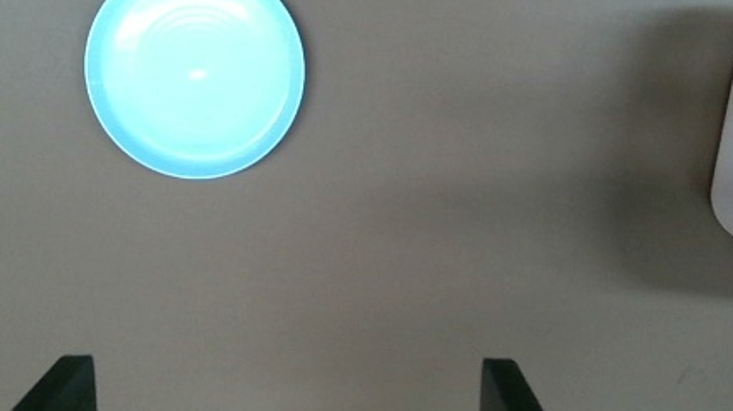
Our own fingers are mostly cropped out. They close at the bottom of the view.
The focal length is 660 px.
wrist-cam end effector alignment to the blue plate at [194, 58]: Left 106 mm and up 105 mm.
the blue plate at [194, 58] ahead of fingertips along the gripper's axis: 408 mm.
